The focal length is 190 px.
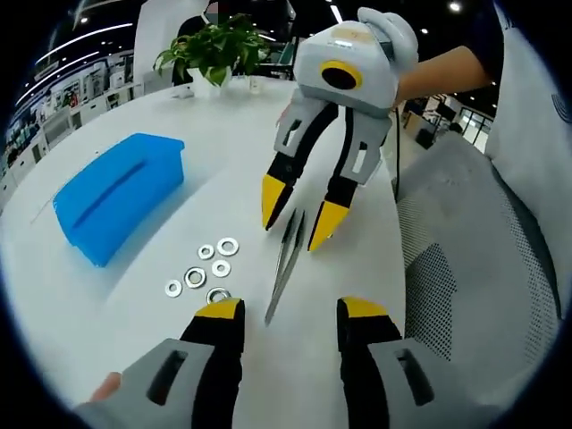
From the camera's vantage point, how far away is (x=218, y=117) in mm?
400

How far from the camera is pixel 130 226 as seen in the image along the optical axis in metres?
0.144

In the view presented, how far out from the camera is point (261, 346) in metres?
0.108

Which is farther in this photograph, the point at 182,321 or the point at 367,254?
the point at 367,254

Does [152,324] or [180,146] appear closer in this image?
[152,324]

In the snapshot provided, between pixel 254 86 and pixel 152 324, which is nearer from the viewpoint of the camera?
pixel 152 324

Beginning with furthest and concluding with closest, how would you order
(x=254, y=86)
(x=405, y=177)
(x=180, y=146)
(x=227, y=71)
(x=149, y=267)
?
(x=254, y=86), (x=227, y=71), (x=405, y=177), (x=180, y=146), (x=149, y=267)

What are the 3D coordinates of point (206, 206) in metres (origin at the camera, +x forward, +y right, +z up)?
(0.192, -0.090, 0.010)

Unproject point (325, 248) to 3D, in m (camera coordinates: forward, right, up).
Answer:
(0.181, 0.037, -0.032)

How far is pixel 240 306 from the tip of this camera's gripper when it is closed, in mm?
36

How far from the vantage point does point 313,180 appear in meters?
0.261

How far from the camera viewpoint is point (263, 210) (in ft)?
0.539

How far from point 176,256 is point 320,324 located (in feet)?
0.442

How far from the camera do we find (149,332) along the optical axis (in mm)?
91

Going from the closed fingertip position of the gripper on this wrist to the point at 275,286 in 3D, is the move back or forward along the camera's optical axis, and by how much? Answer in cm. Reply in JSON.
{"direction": "forward", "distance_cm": 2.9}

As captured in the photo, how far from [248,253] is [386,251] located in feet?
0.487

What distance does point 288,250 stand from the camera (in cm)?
17.1

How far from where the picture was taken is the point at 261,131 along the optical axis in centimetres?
36.0

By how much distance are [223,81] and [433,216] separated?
67.0 cm

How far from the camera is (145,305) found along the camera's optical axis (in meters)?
0.105

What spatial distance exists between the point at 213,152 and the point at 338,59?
0.813 feet

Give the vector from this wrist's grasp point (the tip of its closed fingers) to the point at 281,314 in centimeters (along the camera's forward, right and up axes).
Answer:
(1.3, -0.8, -1.6)

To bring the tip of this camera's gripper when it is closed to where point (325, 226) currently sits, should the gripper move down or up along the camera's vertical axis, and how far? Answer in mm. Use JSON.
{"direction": "up", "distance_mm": 50}

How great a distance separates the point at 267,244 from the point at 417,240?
0.705ft

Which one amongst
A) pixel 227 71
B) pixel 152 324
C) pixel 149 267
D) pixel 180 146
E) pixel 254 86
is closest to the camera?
pixel 152 324

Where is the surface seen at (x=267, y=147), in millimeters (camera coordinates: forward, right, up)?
(312, -36, 120)

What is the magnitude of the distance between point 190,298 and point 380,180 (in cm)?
32.3
